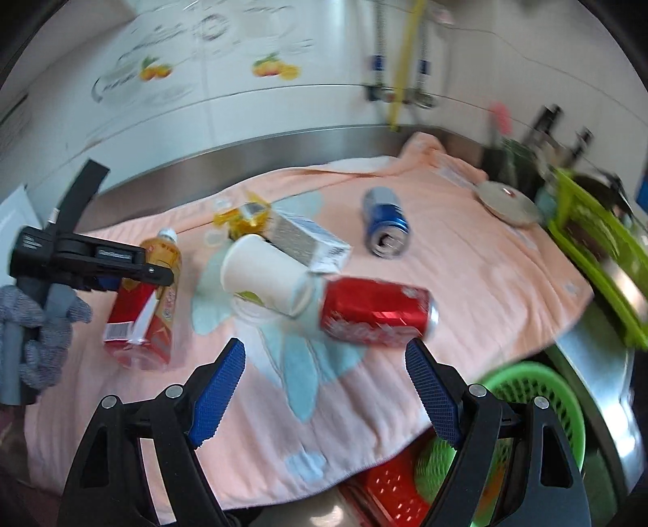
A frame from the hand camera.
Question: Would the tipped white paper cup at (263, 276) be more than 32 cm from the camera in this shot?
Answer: no

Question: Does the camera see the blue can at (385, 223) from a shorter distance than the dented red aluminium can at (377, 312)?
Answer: no

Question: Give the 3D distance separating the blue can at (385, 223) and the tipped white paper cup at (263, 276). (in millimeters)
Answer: That's roughly 177 mm.

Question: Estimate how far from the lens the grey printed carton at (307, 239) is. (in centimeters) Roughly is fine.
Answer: Maybe 29 cm.

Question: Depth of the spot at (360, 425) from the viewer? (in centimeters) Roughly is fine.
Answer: Somewhere near 20 cm.

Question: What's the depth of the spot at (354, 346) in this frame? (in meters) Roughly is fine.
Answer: Depth: 0.26 m.

